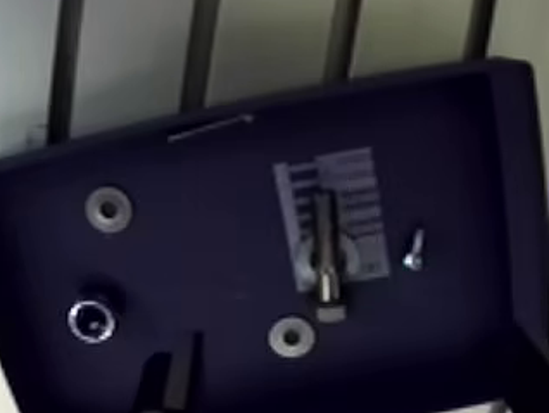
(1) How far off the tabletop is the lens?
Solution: About 23.6 centimetres
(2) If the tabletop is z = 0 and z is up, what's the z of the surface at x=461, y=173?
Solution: About 0.0 centimetres
